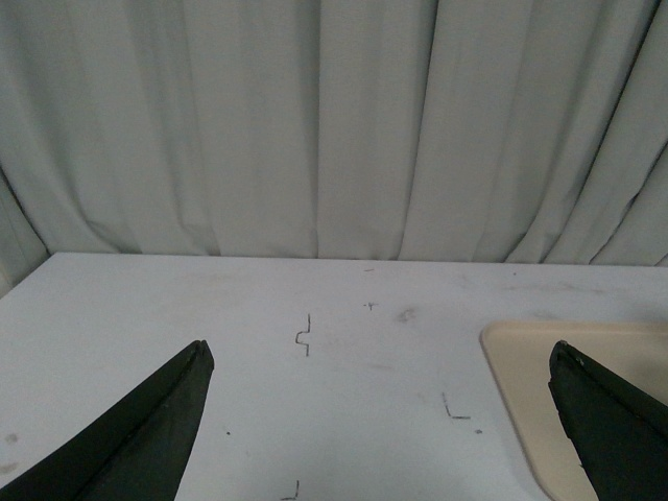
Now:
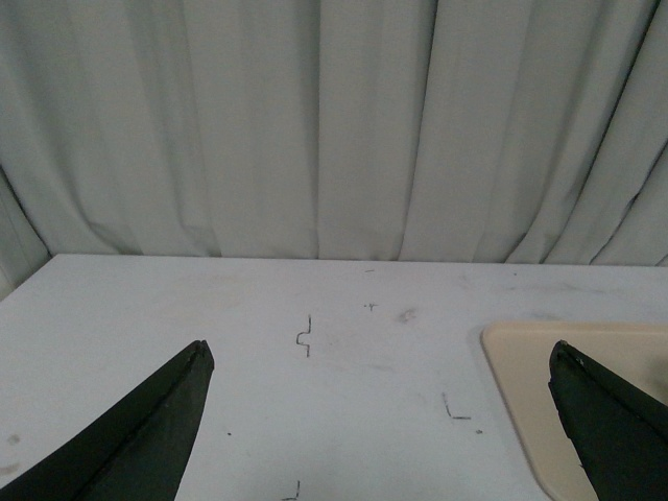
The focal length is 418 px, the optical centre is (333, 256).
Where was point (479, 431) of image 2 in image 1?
[479, 431]
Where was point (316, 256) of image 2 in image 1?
[316, 255]
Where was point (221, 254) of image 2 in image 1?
[220, 252]
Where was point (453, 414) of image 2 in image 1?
[452, 414]
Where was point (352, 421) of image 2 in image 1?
[351, 420]
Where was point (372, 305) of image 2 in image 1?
[371, 304]
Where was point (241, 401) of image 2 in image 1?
[240, 400]
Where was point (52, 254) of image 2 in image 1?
[51, 252]
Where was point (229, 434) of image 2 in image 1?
[228, 434]
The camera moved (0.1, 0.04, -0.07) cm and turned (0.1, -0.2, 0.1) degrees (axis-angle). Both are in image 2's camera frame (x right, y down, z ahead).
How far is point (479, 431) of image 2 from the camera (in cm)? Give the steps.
In image 1: (479, 431)
Lens distortion: small
Without the rotation = (479, 431) rotated by (-0.1, 0.2, -0.1) degrees = (481, 432)
Disparity in x = 481 - 479 = 2 px, too small to triangulate
Estimated depth ≈ 37.2 cm
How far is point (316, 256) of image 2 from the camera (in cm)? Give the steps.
In image 1: (316, 255)
Lens distortion: small
Without the rotation = (316, 255) rotated by (-0.1, 0.2, -0.1) degrees = (317, 256)
Disparity in x = 317 - 316 = 1 px, too small to triangulate
Estimated depth ≈ 61.0 cm
